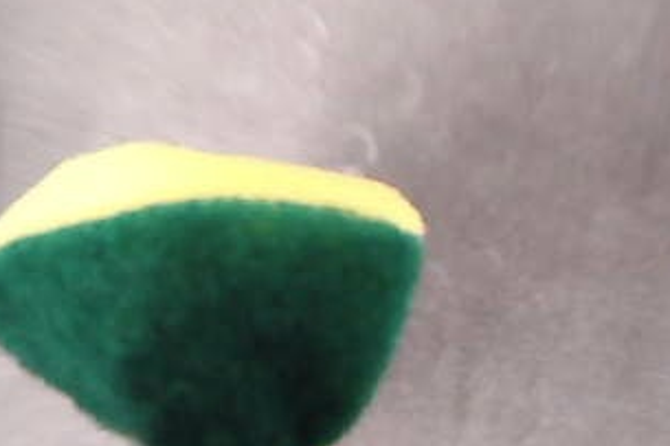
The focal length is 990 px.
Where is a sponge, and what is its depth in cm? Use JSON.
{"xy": [209, 299], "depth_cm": 11.1}
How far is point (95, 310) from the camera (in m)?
0.114
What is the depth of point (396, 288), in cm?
12.1
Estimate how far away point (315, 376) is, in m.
0.117
